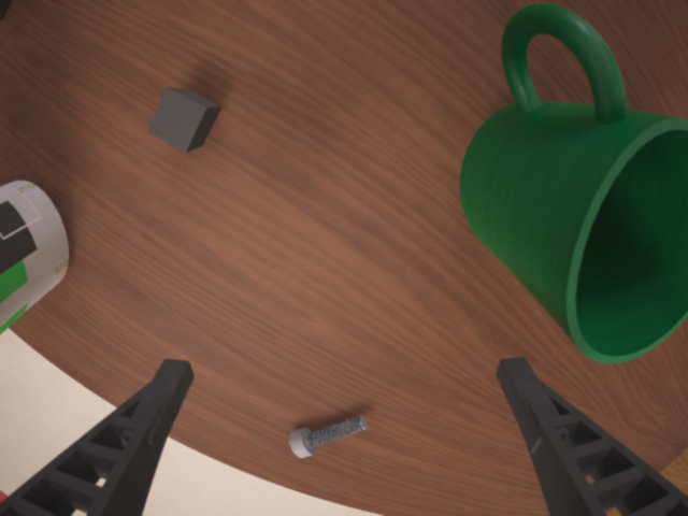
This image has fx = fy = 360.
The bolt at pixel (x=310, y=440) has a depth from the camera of 20.1 centimeters.
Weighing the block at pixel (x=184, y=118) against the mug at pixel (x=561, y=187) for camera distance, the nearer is the mug.
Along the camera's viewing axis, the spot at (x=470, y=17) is 11.9 centimeters out.
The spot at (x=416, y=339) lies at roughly 18.5 centimeters from the camera.
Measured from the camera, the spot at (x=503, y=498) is 28.1 centimeters away.
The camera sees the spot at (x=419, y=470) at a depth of 24.2 centimeters.
